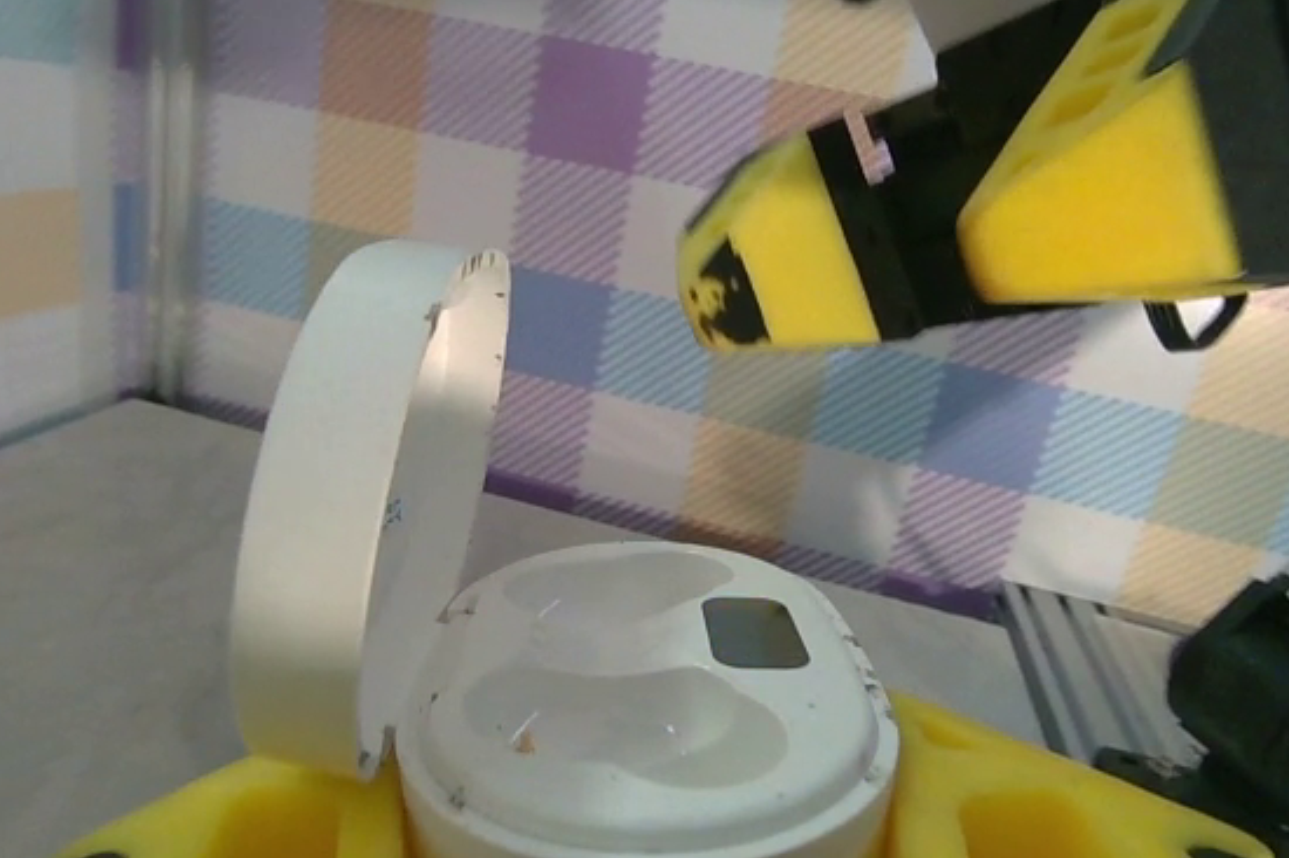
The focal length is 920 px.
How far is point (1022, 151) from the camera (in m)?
0.146
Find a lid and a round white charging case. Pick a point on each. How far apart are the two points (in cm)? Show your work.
Lid: pixel (366, 484), depth ≈ 5.6 cm
Round white charging case: pixel (643, 737), depth ≈ 6.6 cm
Difference across the image ≈ 2.5 cm
Depth difference = 6.6 − 5.6 = 1.0 cm
Total distance = √(difference across the image² + depth difference²) = √(2.5² + 1.0²) = 2.7 cm
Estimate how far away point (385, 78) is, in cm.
71.9
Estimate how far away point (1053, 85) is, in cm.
15.6
